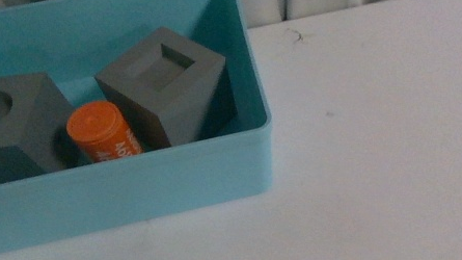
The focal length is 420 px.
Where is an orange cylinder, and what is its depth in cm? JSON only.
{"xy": [98, 127], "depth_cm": 36.0}
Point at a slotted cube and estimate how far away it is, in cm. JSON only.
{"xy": [169, 85], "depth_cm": 38.6}
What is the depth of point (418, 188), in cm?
41.3
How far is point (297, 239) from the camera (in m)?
0.386
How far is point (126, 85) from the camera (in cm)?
38.3
